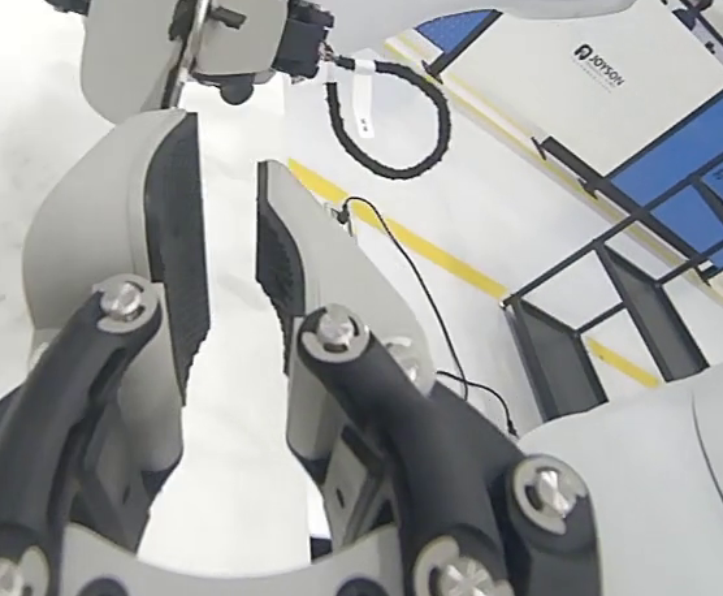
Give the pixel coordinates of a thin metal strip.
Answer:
(189, 46)

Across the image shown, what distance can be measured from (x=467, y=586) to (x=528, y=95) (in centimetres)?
428.8

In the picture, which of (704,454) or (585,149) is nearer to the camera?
(704,454)

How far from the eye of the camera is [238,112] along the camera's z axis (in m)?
0.533

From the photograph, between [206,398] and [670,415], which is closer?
[206,398]

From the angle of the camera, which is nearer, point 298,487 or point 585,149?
point 298,487

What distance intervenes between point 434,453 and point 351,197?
212.6 centimetres

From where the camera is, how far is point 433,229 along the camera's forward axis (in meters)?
2.537

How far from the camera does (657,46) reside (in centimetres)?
378.1

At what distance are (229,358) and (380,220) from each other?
191.2cm

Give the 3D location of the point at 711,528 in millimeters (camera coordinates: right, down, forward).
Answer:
(180, 118, 374)

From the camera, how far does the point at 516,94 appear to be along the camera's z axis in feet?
13.146

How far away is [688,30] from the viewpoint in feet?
12.210

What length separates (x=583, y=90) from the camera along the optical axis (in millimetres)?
4000

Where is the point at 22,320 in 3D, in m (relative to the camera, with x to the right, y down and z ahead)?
(-0.158, 0.013, 0.275)

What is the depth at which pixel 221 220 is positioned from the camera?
0.428 m

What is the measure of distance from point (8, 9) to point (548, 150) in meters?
4.379

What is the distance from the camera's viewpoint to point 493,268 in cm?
274.8
